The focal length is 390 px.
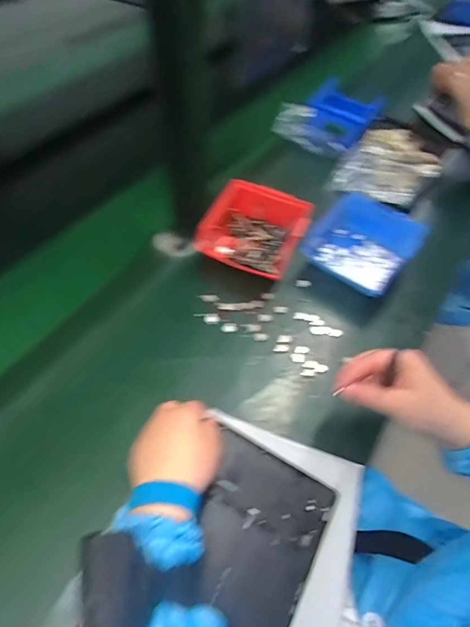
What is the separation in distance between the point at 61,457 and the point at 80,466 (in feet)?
0.080

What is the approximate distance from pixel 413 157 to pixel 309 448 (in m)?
0.525

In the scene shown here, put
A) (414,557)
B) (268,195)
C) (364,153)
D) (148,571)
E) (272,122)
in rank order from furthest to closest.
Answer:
(272,122) > (364,153) > (268,195) > (414,557) > (148,571)

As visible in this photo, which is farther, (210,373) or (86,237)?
(86,237)

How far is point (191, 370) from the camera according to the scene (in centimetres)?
49.9

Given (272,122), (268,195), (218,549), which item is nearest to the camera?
(218,549)

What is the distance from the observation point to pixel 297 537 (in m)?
0.370

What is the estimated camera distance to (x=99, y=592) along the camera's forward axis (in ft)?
0.793

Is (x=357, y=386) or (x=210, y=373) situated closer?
(x=357, y=386)

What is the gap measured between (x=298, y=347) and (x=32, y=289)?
0.626 m

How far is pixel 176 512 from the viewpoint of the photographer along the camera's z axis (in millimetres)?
300

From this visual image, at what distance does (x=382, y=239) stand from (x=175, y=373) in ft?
1.178

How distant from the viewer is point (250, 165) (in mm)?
815

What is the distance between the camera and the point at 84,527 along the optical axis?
1.446 feet

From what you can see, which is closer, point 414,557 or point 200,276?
point 414,557

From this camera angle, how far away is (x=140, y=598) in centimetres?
24.9

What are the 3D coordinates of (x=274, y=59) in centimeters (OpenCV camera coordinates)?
(7.2, -45.6, 70.3)

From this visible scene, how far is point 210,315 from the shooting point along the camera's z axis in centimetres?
51.0

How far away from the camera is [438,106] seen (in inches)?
28.13

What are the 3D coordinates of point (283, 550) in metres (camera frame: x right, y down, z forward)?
(0.046, 0.221, 0.365)

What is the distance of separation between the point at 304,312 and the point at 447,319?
0.488 meters

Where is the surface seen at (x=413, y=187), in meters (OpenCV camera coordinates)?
(0.290, -0.205, 0.639)

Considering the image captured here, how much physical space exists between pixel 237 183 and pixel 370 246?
220mm
